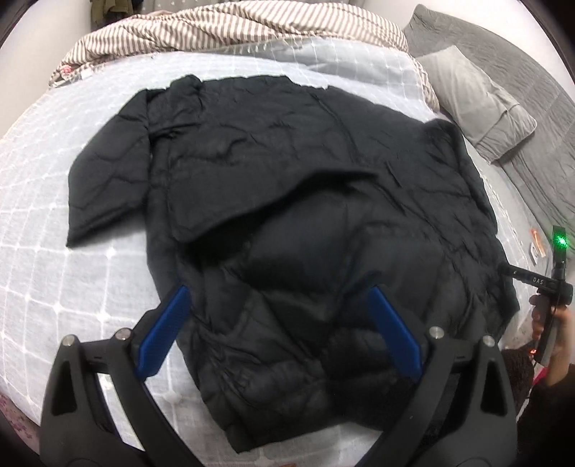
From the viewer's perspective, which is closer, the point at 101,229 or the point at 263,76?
the point at 101,229

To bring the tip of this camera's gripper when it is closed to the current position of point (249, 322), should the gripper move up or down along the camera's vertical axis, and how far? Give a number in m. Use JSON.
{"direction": "down", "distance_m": 0.032}

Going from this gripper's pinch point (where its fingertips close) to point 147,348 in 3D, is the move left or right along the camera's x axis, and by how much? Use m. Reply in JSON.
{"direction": "left", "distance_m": 0.048}

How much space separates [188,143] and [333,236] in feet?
0.612

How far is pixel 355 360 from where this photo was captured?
0.134 meters

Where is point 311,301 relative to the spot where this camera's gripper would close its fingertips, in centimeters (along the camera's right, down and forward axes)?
(2.2, 1.4, 2.0)

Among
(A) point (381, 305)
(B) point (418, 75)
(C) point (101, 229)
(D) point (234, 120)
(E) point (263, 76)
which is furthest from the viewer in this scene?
(B) point (418, 75)

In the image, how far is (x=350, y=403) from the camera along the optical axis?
0.118 meters

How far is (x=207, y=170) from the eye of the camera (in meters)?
0.199

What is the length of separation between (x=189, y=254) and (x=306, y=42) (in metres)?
0.712

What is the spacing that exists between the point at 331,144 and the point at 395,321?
0.244m

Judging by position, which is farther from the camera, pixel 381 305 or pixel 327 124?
pixel 327 124

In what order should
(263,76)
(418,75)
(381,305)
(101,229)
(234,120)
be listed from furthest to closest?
(418,75), (263,76), (234,120), (101,229), (381,305)

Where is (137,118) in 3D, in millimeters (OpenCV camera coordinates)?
(-184, -148, 215)

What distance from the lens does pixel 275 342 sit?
15.0cm

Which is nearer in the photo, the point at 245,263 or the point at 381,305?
the point at 381,305

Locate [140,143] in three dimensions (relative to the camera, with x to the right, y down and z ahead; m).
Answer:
(-0.155, -0.099, 0.199)

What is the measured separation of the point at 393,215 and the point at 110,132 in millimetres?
332

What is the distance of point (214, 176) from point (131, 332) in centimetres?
15.5

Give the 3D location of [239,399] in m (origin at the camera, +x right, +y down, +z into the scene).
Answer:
(-0.030, 0.123, 0.128)

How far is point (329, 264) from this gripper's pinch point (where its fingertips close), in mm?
38

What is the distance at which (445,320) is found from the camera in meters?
0.113

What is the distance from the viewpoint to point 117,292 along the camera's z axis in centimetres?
17.1

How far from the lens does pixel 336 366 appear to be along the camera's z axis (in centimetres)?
13.7

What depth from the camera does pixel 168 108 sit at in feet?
0.799

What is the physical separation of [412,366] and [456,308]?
10.2 centimetres

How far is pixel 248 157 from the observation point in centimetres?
22.2
